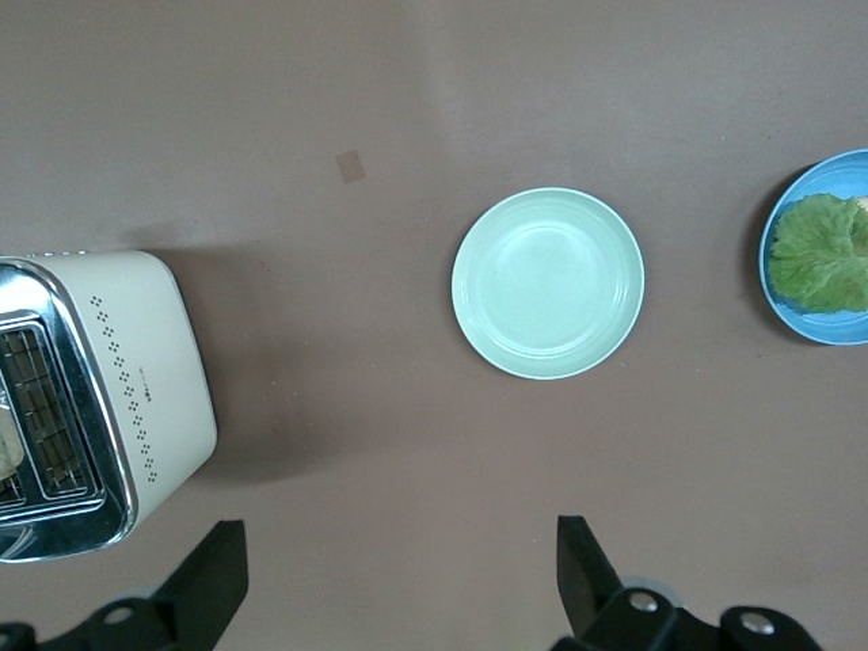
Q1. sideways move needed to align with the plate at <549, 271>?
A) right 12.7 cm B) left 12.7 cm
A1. A

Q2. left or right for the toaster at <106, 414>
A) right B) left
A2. B

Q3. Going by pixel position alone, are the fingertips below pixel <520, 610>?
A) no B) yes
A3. A

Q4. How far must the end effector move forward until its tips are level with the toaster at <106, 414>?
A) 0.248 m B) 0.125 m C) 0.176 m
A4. A

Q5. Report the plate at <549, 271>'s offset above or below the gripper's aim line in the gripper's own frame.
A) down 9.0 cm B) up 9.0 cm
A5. B

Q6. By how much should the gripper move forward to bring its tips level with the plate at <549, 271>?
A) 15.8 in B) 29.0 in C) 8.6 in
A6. A

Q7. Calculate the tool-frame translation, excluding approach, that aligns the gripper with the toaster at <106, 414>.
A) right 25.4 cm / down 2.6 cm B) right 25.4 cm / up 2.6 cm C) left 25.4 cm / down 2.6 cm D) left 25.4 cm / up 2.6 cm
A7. C

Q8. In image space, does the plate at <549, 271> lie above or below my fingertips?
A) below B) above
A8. B

